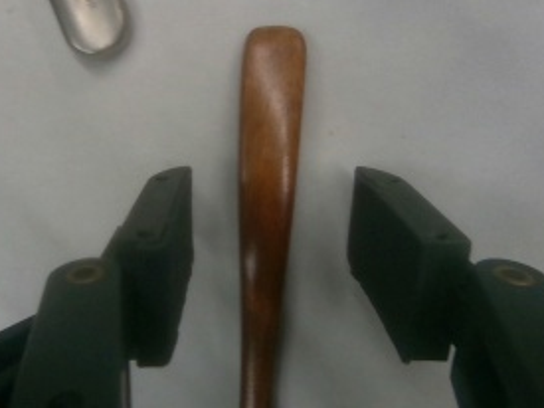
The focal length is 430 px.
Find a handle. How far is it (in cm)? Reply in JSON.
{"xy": [275, 46], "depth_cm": 10.7}
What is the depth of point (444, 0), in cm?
10.9
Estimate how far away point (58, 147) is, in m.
0.120
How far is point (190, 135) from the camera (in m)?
0.116
